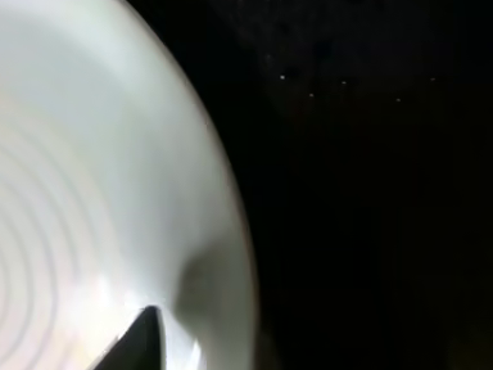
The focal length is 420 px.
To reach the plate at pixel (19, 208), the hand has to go left.
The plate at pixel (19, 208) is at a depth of 0.11 m.
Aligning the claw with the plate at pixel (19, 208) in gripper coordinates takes 0.05 m left and 0.02 m up.
